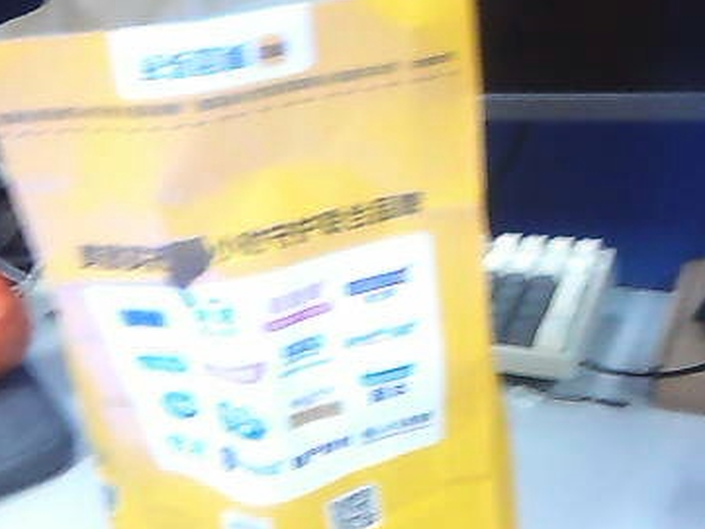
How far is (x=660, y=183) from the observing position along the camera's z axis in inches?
26.24

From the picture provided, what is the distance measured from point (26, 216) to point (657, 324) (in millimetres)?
498

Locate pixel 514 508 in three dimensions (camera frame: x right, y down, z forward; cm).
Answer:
(6.7, 10.1, 37.0)

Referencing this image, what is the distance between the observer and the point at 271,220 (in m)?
0.27

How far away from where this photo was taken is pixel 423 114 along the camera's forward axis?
274mm

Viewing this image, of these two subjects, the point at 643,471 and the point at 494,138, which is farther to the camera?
the point at 494,138

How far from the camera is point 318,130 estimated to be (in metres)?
0.27

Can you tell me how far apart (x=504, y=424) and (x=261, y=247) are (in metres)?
0.13

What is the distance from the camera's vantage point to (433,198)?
287mm

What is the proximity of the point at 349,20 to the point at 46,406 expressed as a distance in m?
0.40

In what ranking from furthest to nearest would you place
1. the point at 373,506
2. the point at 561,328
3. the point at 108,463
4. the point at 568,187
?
the point at 568,187, the point at 561,328, the point at 108,463, the point at 373,506

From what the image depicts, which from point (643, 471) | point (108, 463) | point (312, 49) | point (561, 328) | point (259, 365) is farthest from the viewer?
point (561, 328)

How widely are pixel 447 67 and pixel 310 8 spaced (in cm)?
4.8

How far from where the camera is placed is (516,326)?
585mm

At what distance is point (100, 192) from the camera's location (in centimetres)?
26.8

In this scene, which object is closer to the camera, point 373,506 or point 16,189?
point 16,189

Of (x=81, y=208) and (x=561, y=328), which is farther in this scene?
(x=561, y=328)

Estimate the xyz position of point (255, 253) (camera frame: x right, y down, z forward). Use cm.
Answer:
(-3.0, -0.3, 27.5)

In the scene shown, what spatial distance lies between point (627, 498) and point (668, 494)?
0.02 metres

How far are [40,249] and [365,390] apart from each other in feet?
0.39

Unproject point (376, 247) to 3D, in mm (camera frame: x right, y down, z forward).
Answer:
(8, -5, 287)

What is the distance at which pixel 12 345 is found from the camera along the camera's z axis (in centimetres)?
57.4

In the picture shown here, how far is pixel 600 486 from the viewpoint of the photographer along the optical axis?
48.1 centimetres
